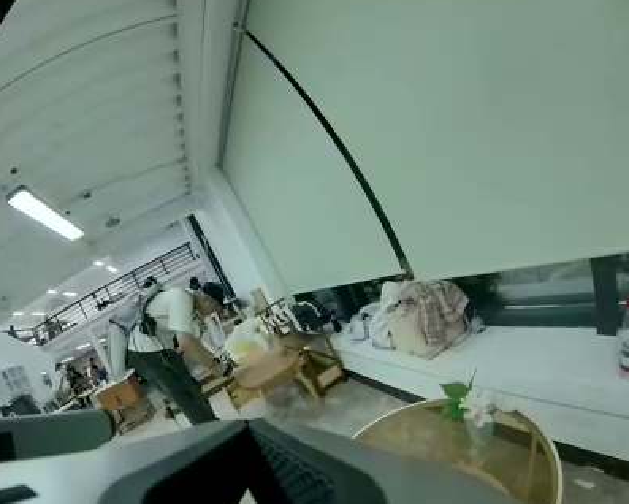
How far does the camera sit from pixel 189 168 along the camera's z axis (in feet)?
9.90

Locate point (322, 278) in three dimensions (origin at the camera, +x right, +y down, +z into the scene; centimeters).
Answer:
(7.1, 22.0, 207.7)

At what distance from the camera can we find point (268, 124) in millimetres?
1737

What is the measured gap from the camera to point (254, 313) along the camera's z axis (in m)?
3.68

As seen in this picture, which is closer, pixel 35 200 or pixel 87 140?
pixel 35 200

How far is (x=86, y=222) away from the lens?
233.8 centimetres

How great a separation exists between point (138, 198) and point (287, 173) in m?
2.43

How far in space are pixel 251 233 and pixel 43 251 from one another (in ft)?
9.77

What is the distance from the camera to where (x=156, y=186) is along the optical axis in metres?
2.88

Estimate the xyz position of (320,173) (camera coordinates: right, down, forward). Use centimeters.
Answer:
(4.9, -49.6, 155.7)

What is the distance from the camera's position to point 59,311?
2.71 metres

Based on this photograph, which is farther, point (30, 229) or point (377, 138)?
point (30, 229)

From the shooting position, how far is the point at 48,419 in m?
0.08

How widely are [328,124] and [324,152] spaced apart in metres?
0.17

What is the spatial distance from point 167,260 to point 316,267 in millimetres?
3320

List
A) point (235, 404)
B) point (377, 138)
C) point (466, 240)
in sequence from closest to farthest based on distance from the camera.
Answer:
point (466, 240) < point (377, 138) < point (235, 404)

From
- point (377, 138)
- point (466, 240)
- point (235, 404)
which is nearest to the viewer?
point (466, 240)

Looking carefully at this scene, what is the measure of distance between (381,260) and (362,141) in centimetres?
64.6

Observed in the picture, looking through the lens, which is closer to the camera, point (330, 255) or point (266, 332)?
point (330, 255)

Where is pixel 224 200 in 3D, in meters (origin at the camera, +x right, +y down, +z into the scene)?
(-1.084, -0.671, 2.850)

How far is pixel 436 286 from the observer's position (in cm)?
112.3

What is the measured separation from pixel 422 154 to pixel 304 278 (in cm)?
159.7

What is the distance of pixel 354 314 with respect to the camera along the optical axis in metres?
2.07
